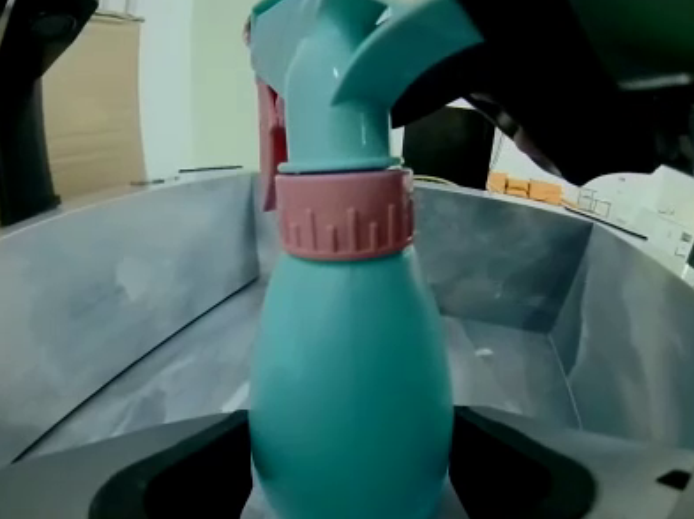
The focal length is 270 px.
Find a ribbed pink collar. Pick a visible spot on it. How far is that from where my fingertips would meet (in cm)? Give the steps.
Where the fingertips would meet: at (369, 401), depth ≈ 11.0 cm
Ribbed pink collar: at (343, 216), depth ≈ 4.8 cm
Ahead = object depth − fingertip depth = 4.8 − 11.0 = -6.2 cm
Right of the fingertips ≈ -0.9 cm
Down from the fingertips ≈ -6.5 cm
Total distance = √(ahead² + right² + down²) = √((-6.2)² + (-0.9)² + (-6.5)²) = 9.0 cm
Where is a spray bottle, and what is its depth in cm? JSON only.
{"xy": [352, 412], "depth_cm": 5.2}
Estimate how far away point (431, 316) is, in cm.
6.1
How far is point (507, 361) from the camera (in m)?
0.213
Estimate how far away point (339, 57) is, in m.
0.041
